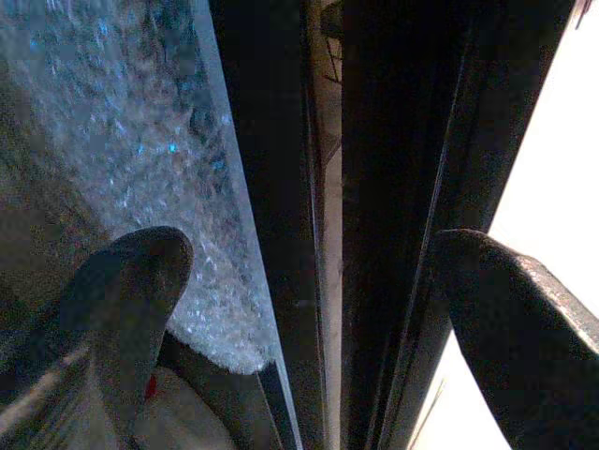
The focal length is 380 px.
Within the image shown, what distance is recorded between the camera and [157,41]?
0.09 meters

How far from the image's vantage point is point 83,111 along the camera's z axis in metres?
0.10

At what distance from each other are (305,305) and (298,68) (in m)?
0.09

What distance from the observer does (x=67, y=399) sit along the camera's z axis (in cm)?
5.3

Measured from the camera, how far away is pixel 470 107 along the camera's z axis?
0.10 metres

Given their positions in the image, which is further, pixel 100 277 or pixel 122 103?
pixel 122 103

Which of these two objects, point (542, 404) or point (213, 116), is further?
point (213, 116)

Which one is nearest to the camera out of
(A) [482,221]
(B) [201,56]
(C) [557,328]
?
(C) [557,328]

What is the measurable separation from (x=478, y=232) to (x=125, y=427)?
0.08 m

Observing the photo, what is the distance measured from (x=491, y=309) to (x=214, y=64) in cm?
8.0

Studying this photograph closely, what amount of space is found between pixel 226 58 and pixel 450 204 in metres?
0.08

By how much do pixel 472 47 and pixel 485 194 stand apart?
1.65 inches

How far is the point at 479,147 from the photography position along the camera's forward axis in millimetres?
101

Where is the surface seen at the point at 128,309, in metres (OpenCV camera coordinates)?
(-0.030, 0.016, 0.067)

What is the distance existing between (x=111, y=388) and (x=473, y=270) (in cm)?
7.3

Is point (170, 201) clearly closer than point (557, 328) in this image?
No

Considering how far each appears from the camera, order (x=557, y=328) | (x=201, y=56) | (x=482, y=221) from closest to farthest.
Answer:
(x=557, y=328) → (x=201, y=56) → (x=482, y=221)

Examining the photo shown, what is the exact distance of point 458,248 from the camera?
0.09m

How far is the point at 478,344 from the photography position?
8.0 cm

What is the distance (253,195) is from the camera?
10.7cm

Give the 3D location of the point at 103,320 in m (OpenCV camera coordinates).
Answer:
(-0.031, 0.016, 0.060)

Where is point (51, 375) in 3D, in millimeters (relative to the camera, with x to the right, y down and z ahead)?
(-34, 21, 52)

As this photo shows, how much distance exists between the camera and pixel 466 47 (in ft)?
0.28
